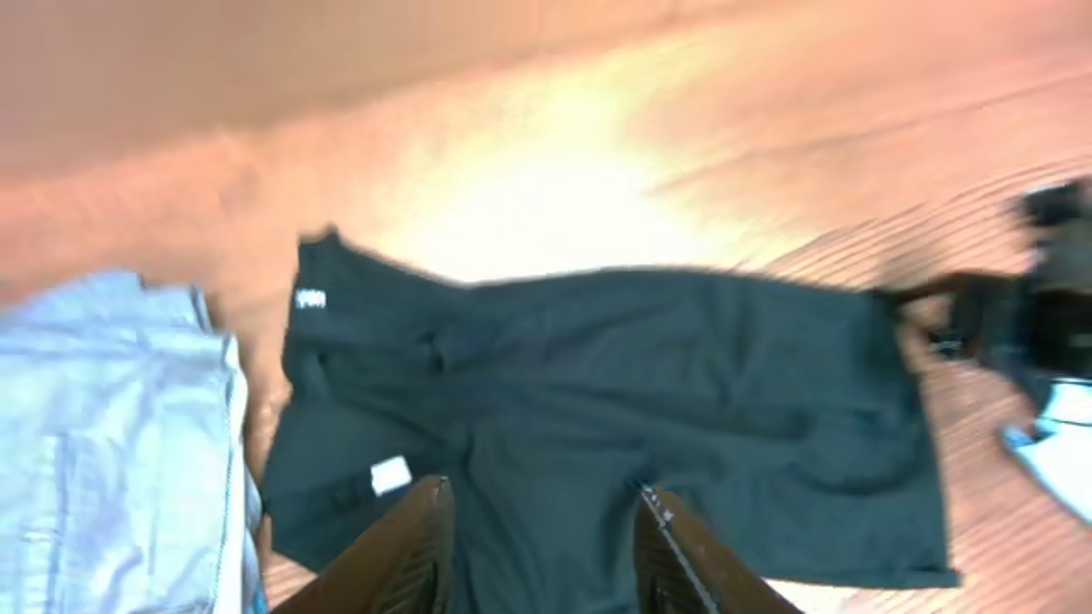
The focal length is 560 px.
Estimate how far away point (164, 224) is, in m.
0.48
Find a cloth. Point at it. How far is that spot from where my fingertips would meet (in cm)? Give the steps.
Where the fingertips would meet: at (543, 504), depth ≈ 9.5 cm
Cloth: at (551, 389), depth ≈ 47.7 cm
Ahead = object depth − fingertip depth = 47.7 − 9.5 = 38.2 cm
Right of the fingertips ≈ 0.4 cm
Down from the fingertips ≈ 3.6 cm
Distance = √(ahead² + right² + down²) = √(38.2² + 0.4² + 3.6²) = 38.4 cm
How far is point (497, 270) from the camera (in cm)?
49.7
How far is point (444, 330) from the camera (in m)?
0.48
